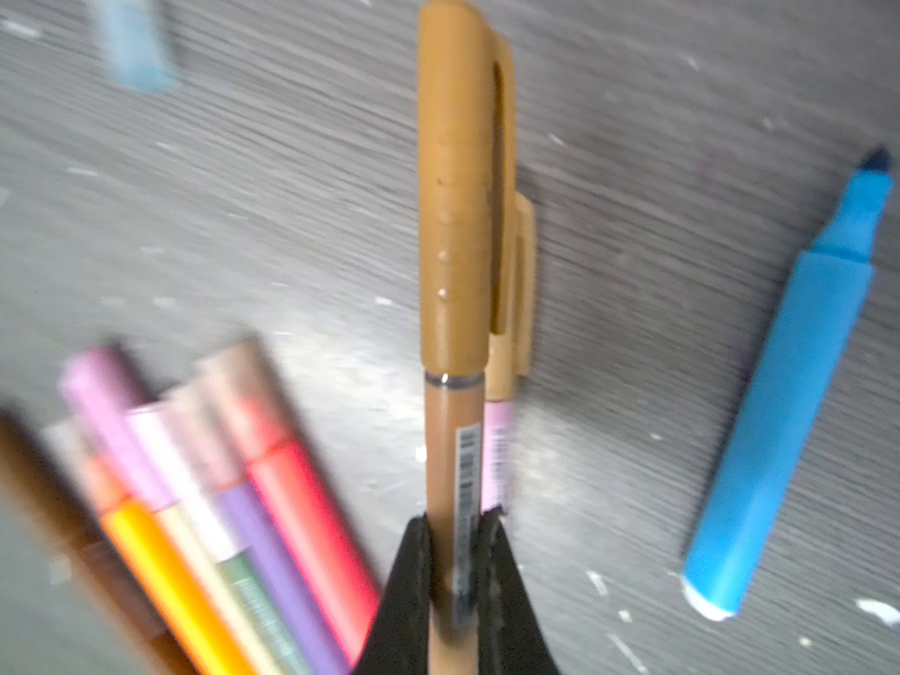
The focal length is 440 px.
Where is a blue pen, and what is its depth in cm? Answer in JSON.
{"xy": [825, 291], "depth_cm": 10.5}
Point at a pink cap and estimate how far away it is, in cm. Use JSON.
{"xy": [101, 389], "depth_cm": 15.1}
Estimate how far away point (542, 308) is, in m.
0.130
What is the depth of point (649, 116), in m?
0.117
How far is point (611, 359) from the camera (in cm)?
12.9
